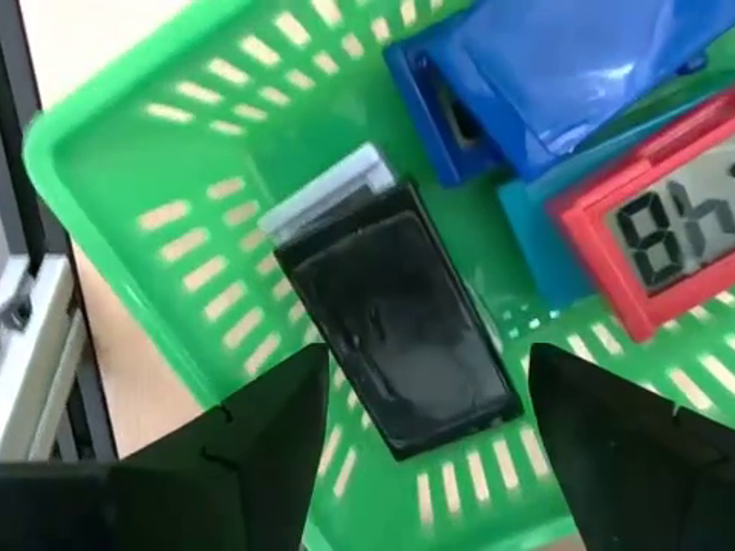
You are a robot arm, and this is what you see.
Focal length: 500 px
> What's the straight distance from point 398,265 over to the red-framed display seen at 723,199? Measure in meters. A rough figure will do. Reply in plain English.
As the crow flies, point 398,265 to the red-framed display seen at 723,199 is 0.07m.
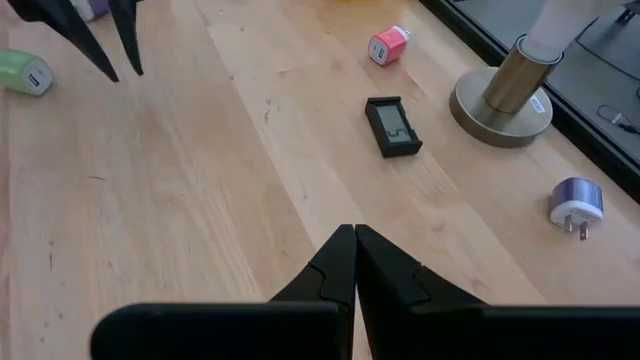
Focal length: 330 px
> What's the straight distance from point 295,170 over to the black display seen at 393,126? Measure in meters. A rough figure will do. Reply in plain English.
As the crow flies, point 295,170 to the black display seen at 393,126 is 0.10m.
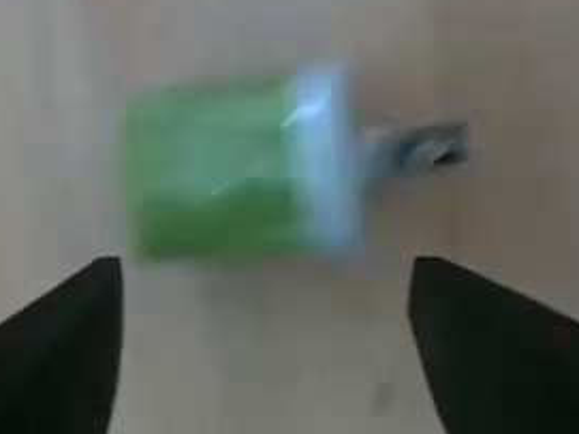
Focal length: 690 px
> What's the straight distance from point 165,296 over to the metal prong seen at 428,148? Measure in meters. A rough figure will do. Reply in plain English.
As the crow flies, point 165,296 to the metal prong seen at 428,148 is 0.05m.
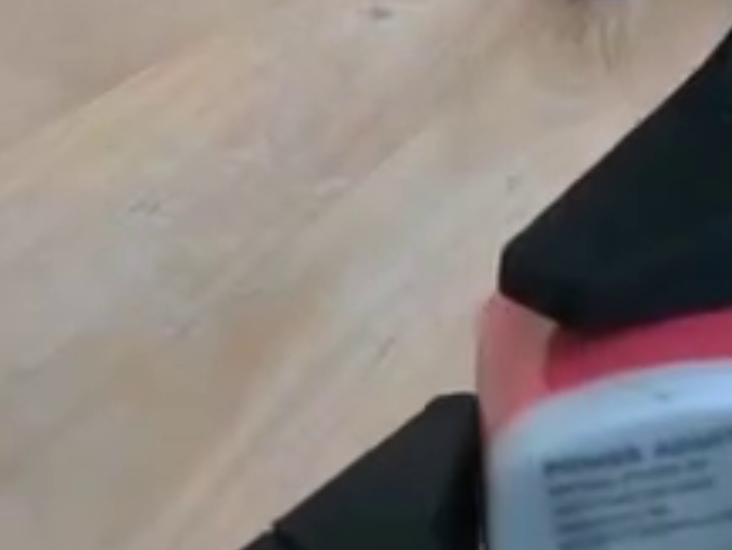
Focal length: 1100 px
> What's the straight distance from point 433,538 over to point 622,271? Measure in meters. A rough figure will do. Reply in plain English.
As the crow flies, point 433,538 to point 622,271 is 0.03m.
